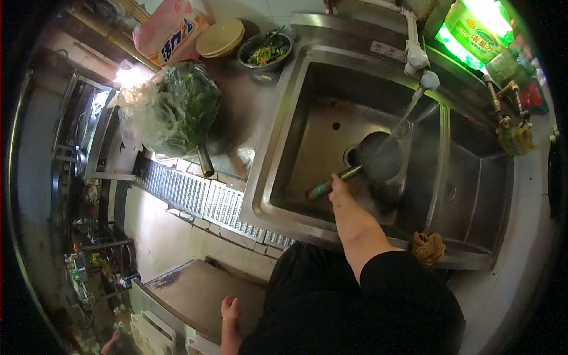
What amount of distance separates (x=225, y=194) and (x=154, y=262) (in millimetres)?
1134

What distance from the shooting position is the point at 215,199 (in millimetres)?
1380

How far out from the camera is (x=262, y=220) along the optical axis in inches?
20.22

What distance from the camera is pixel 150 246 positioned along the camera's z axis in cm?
141.9

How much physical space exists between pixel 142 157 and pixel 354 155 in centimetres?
191.1

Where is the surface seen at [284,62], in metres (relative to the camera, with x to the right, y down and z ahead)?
(-0.001, -0.394, 0.533)

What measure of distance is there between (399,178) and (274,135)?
540 millimetres

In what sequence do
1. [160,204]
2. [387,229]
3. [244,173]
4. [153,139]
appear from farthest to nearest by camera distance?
[160,204] > [387,229] > [244,173] > [153,139]

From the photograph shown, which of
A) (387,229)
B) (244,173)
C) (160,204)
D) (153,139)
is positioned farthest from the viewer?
(160,204)

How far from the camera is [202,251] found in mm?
1302

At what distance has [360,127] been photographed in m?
0.743

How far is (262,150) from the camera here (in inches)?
20.59

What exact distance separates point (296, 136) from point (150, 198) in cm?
163.6

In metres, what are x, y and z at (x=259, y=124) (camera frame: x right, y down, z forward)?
(-0.079, -0.171, 0.556)

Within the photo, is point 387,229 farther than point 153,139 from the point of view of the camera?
Yes

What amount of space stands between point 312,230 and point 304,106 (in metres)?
0.520

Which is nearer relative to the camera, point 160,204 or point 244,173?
point 244,173

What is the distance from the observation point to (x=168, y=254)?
1325mm

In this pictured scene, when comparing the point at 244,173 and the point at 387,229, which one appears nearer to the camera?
the point at 244,173

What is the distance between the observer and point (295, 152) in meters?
0.726

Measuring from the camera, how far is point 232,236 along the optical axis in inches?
51.62

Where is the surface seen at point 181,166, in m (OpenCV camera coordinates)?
(-0.902, -0.103, 1.412)

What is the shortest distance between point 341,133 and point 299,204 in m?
0.349
